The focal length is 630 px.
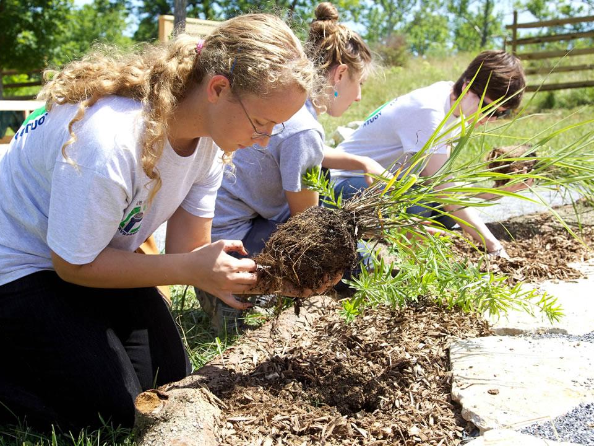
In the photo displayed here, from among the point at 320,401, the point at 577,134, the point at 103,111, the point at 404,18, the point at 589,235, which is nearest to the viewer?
the point at 103,111

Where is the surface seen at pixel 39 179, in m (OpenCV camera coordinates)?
(-0.77, -0.13, 1.86)

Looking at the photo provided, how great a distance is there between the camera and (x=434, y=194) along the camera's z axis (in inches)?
87.1

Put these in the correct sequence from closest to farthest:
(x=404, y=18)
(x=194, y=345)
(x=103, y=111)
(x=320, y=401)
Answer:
(x=103, y=111) < (x=320, y=401) < (x=194, y=345) < (x=404, y=18)

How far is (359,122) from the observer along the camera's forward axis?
374 inches

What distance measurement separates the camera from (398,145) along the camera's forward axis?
3.40 m

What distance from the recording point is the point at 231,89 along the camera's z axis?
1771 mm

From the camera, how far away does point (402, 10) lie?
38569 millimetres

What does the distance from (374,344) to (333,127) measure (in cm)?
739

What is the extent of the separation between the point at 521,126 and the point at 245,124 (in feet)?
24.1

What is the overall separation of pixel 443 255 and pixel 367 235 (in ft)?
0.91

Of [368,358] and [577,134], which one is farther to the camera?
[577,134]

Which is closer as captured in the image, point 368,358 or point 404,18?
point 368,358

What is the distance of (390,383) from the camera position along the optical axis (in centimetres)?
210

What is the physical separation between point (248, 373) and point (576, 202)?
9.54ft

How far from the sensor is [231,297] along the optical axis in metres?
1.93

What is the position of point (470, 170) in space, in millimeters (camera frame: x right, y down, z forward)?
(608, -186, 2226)

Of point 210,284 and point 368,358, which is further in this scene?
point 368,358

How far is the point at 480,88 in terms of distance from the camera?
125 inches

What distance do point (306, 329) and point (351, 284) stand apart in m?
0.44

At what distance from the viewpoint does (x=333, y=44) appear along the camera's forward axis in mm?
2870

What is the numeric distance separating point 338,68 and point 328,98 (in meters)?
0.15

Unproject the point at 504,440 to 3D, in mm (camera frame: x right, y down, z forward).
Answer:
(528, 552, 1616)
